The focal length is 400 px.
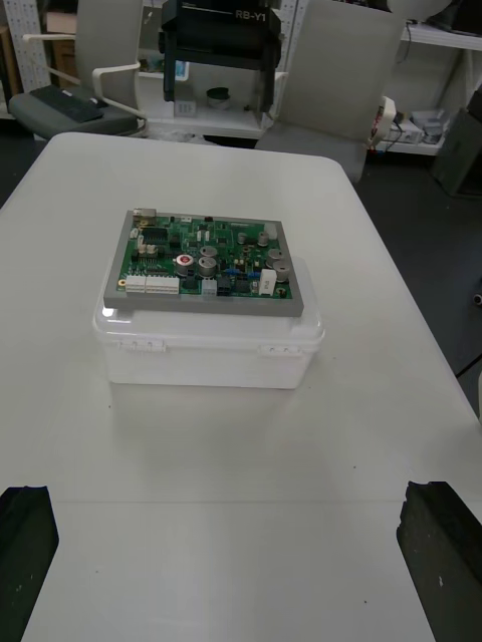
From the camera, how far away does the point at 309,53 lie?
166.6cm

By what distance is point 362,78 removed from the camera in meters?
1.677

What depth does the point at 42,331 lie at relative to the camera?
518mm

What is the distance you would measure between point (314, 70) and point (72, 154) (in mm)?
1273

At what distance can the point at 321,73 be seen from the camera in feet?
5.533

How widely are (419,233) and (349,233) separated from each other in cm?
173.3

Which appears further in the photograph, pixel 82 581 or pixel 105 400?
pixel 105 400

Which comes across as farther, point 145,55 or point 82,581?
point 145,55

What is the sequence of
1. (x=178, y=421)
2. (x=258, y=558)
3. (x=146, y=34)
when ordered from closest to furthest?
(x=258, y=558) → (x=178, y=421) → (x=146, y=34)

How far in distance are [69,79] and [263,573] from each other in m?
2.218

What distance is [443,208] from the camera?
2562 mm

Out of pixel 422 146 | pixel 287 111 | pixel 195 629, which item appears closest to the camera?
pixel 195 629

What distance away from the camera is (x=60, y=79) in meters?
2.024

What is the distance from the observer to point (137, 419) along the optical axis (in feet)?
1.460

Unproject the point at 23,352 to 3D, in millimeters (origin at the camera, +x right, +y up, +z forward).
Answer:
(-268, -42, 491)

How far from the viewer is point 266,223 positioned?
486 millimetres

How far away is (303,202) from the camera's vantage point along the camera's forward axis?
869mm

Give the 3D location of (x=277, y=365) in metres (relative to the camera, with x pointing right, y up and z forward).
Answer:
(0.046, -0.053, 0.454)

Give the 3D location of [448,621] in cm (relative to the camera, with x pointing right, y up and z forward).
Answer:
(4.5, -6.4, 8.3)

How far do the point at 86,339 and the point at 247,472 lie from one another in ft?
0.883

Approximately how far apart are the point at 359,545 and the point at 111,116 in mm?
1879

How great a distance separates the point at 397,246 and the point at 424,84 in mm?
1476

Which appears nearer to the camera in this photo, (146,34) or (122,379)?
(122,379)
